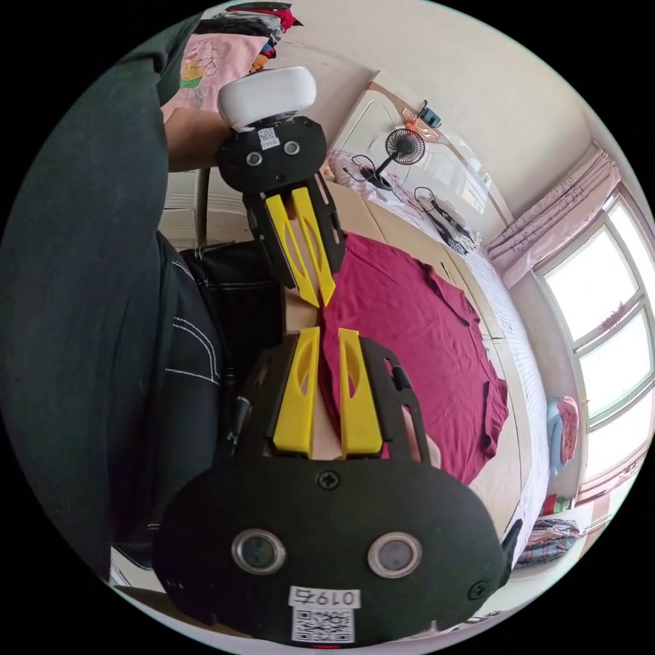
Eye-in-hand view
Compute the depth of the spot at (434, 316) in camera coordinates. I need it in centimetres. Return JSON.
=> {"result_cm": 41.8}
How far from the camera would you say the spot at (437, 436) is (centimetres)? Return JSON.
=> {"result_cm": 27.0}
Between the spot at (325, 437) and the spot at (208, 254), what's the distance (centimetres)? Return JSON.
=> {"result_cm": 35.6}
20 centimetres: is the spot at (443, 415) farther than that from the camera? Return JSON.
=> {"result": true}
